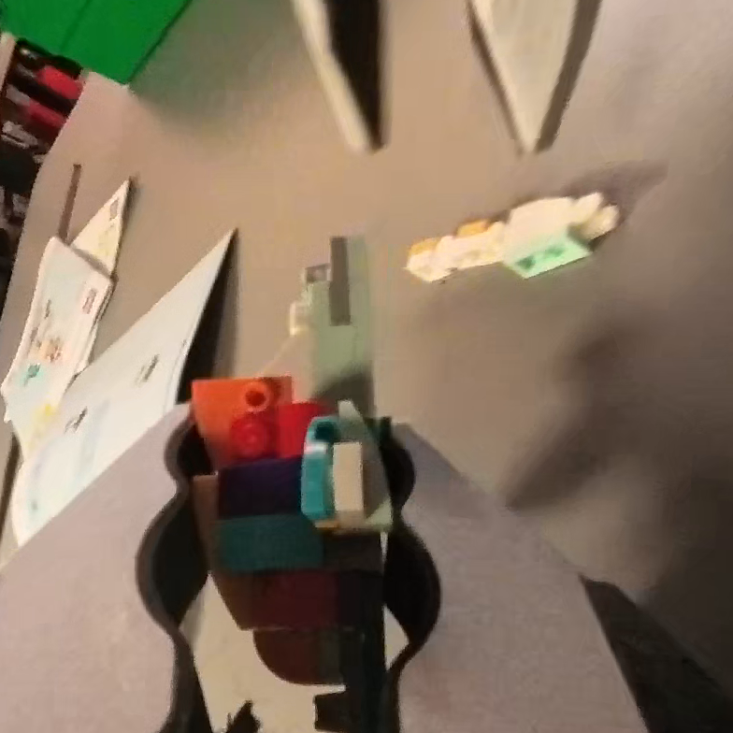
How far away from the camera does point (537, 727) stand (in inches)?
2.82

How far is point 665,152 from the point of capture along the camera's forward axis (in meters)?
0.165

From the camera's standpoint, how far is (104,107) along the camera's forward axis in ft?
2.106

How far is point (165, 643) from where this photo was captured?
0.077 m

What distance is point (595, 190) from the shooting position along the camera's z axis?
6.89 inches

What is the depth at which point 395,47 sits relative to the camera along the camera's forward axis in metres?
0.274
